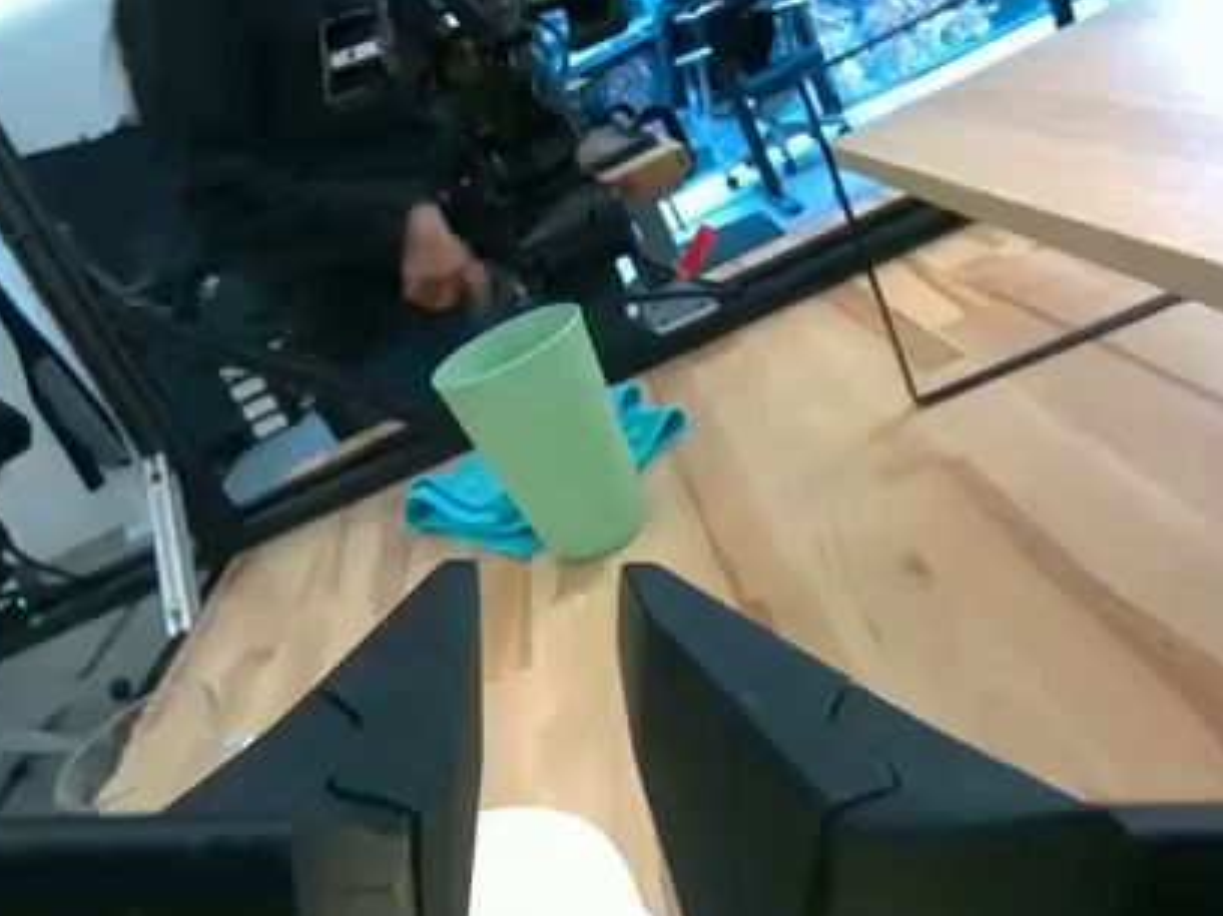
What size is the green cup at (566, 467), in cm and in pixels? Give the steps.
Real size ≈ 13.9 cm
Opposite edges: (496, 327), (608, 550)
Size in pixels = √((608 − 496)² + (550 − 327)²) = 250 px
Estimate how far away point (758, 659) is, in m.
0.082
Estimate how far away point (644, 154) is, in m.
1.711
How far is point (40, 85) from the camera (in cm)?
362.6
